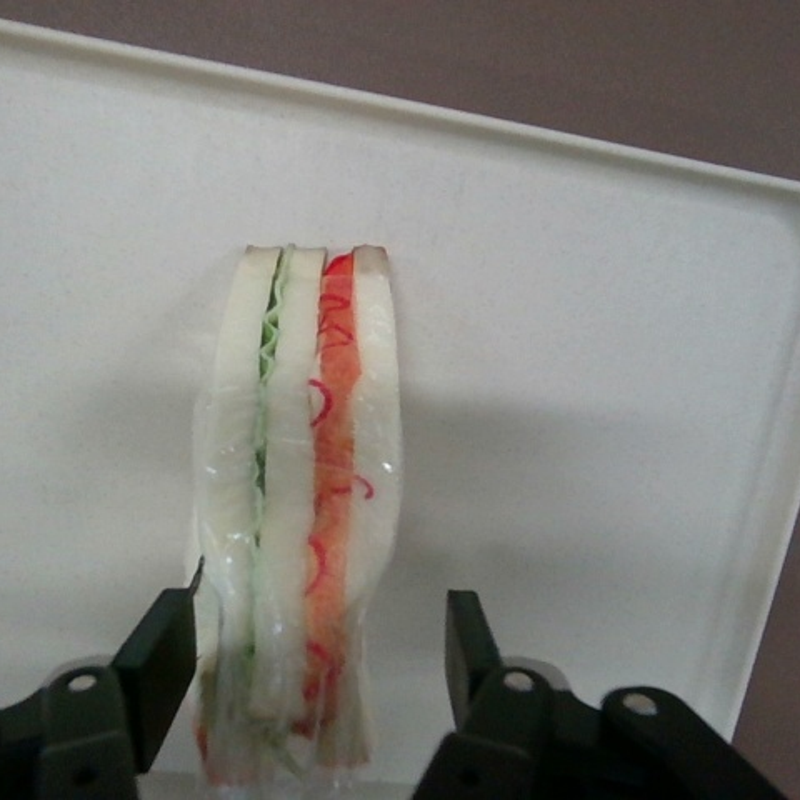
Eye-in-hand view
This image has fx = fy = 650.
<question>distance camera the tray at pixel <582, 334>
In centimeters, please. A rough figure will do. Reply in plain English.</question>
<answer>The range from the camera to the tray at pixel <582, 334> is 23 centimeters.</answer>
<question>what correction lines the end effector up with the sandwich at pixel <299, 500>? horizontal and vertical
In centimeters, please. A rough figure will do. Reply in plain English.</question>
<answer>Depth aside, aligning with the sandwich at pixel <299, 500> needs a move of 0 centimeters left and 3 centimeters up.</answer>
<question>The tray at pixel <582, 334> is on the left or the right of the end effector? Reply in plain English.</question>
<answer>Compared with the jaws, the tray at pixel <582, 334> is off to the right.</answer>
<question>Compute the up-down displacement of the tray at pixel <582, 334> from the gripper's pointing axis in the gripper's frame. In centimeters, please. A rough figure will do. Reply in plain English.</question>
<answer>To bring the jaws onto the tray at pixel <582, 334> vertically in the wrist view, the gripper should travel 7 centimeters up.</answer>
